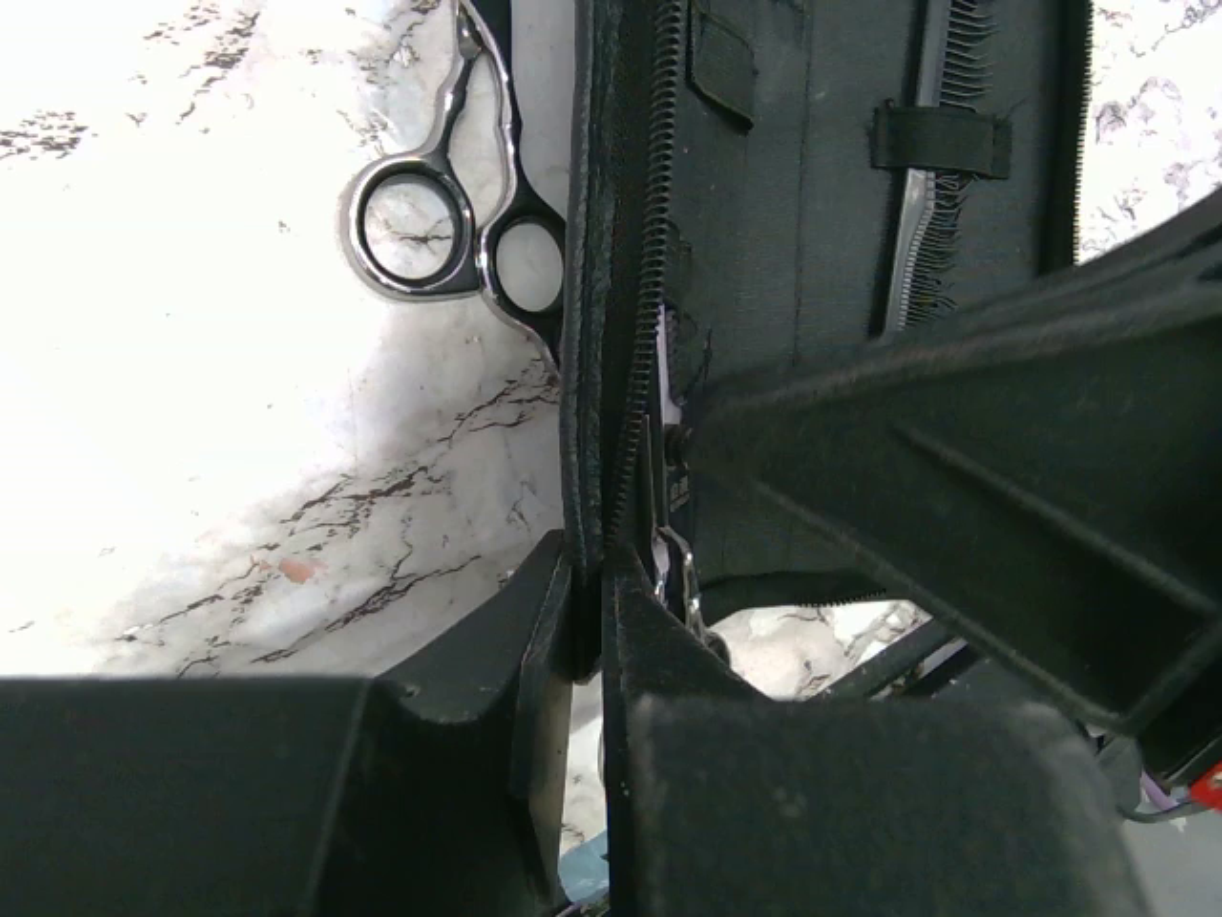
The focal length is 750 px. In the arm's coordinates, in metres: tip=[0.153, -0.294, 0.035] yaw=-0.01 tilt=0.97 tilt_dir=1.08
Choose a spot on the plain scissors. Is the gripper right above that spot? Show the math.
Plain scissors: pixel (468, 272)
Spot straight below the gripper: (527, 545)
Offset right in the image: about -0.015 m
Offset up in the image: about 0.059 m
Image right, in the arm's axes = (cos(yaw), sin(yaw)) = (cos(-0.01), sin(-0.01)) = (1.000, -0.010)
Image up, in the arm's axes = (-sin(yaw), cos(yaw)) = (0.010, 1.000)
Move = offset right * image right + offset up * image up = -0.015 * (1.000, -0.010) + 0.059 * (0.010, 1.000) = (-0.014, 0.059) m
Target = tip + move = (0.153, -0.294) + (-0.014, 0.059) = (0.139, -0.235) m
Distance to move = sqrt((-0.014)^2 + 0.059^2) = 0.061 m
Lined up (within 0.02 m)? 0.061 >= 0.02, so no
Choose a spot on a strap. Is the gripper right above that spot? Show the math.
Strap: pixel (913, 138)
Spot straight below the gripper: (527, 545)
Offset right in the image: about 0.095 m
Offset up in the image: about 0.100 m
Image right, in the arm's axes = (cos(yaw), sin(yaw)) = (cos(-0.01), sin(-0.01)) = (1.000, -0.010)
Image up, in the arm's axes = (-sin(yaw), cos(yaw)) = (0.010, 1.000)
Move = offset right * image right + offset up * image up = 0.095 * (1.000, -0.010) + 0.100 * (0.010, 1.000) = (0.096, 0.099) m
Target = tip + move = (0.153, -0.294) + (0.096, 0.099) = (0.249, -0.195) m
Distance to move = sqrt(0.096^2 + 0.099^2) = 0.138 m
Lined up (within 0.02 m)? 0.138 >= 0.02, so no
